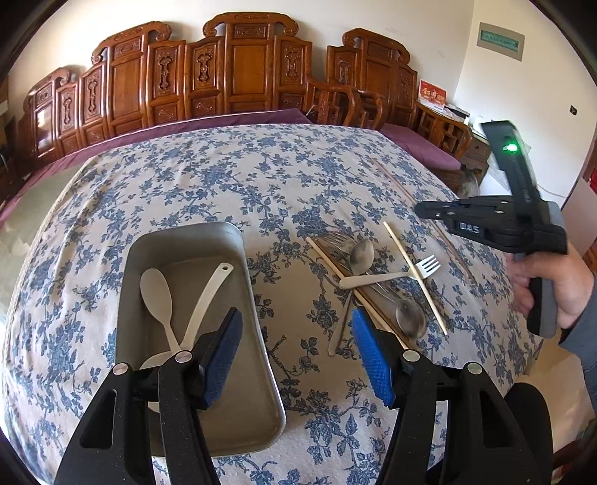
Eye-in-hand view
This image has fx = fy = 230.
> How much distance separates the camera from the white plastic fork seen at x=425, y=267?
about 11.1 inches
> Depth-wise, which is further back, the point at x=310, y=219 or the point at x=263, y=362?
the point at x=310, y=219
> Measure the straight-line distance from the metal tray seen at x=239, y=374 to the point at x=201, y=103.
about 50.8 inches
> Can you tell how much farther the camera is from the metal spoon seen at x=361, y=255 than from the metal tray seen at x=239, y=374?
about 3.6 inches
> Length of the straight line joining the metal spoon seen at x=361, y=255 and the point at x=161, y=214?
about 11.6 inches
